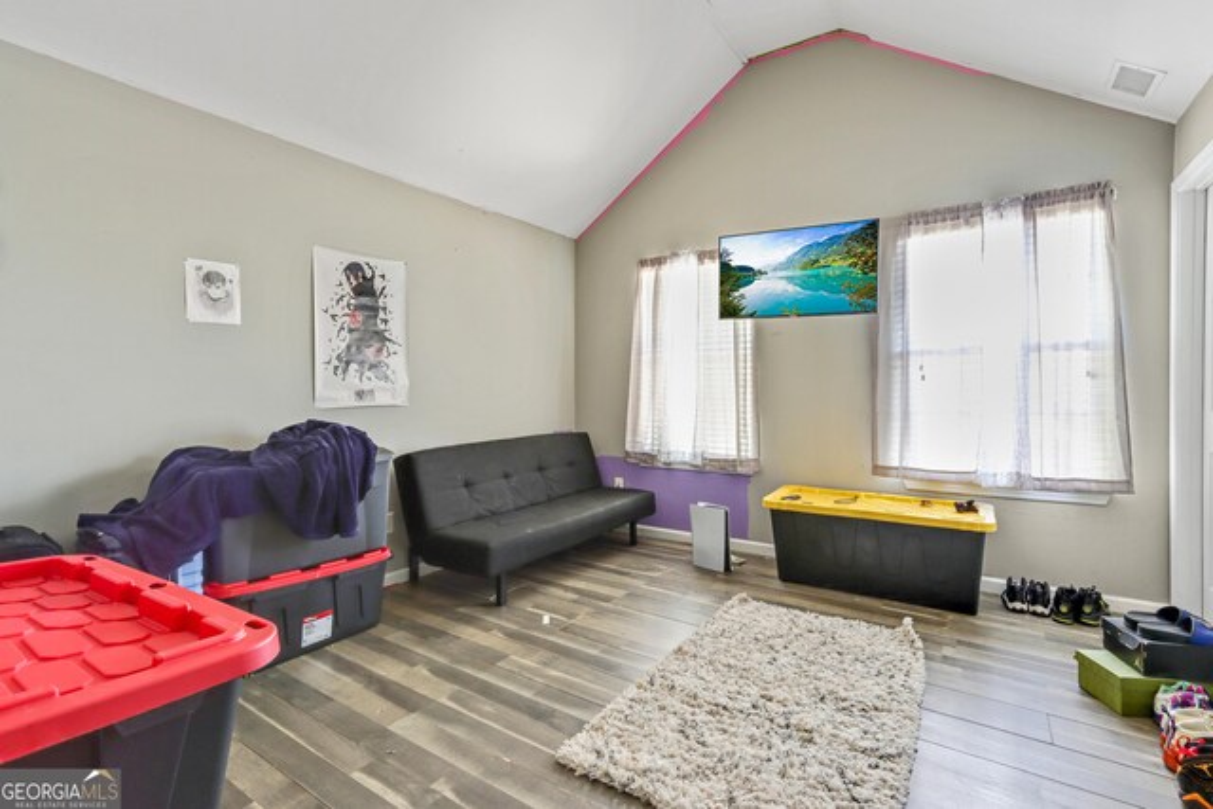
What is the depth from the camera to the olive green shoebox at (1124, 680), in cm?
199.5
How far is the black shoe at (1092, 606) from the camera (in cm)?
274.4
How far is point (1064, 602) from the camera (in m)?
2.785
